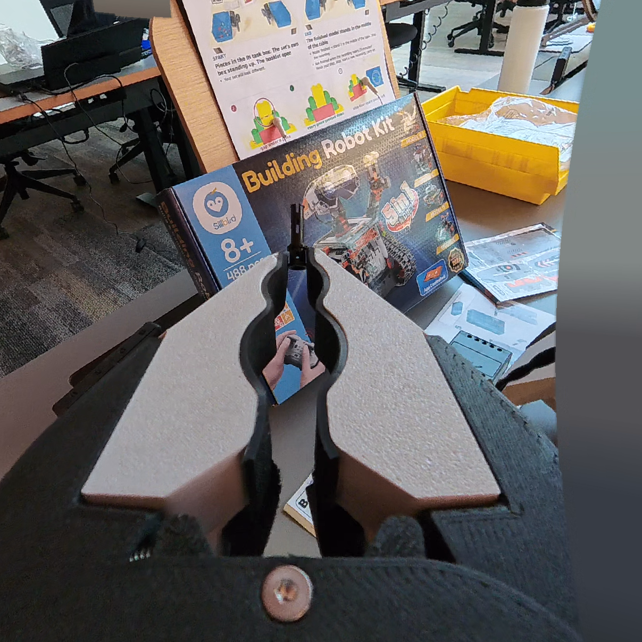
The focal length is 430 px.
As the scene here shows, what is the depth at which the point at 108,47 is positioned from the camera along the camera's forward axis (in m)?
1.330

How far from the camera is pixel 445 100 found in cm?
86.0

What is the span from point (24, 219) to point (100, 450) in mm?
2733

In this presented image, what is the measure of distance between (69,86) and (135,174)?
1326 millimetres

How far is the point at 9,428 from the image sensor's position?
442 millimetres

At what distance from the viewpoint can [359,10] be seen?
0.520m

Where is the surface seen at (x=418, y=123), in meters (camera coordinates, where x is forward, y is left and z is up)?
(0.491, -0.112, 0.233)

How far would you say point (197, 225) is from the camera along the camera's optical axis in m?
0.358

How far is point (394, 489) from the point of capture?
0.222 ft

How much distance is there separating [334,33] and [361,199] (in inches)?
9.04

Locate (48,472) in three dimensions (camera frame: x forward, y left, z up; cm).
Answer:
(6.8, 4.4, -2.4)

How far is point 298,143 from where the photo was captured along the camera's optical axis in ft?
1.329

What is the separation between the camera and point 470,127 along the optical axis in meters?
0.755

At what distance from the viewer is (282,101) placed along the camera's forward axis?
0.472 m

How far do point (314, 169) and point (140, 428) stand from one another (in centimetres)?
38.4

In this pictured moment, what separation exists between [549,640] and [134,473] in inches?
2.29

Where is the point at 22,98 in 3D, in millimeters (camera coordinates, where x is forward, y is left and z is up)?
(1242, 935, 700)

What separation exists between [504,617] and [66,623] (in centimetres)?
4.9
